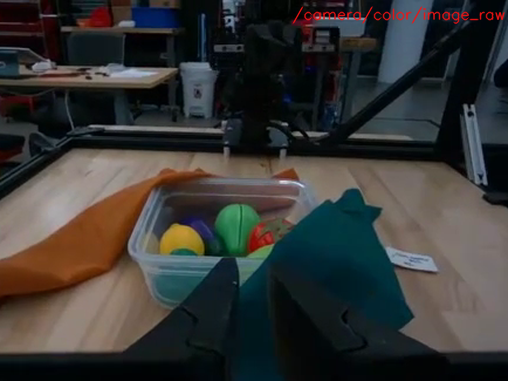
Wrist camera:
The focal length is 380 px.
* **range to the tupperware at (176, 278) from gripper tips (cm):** 20.0
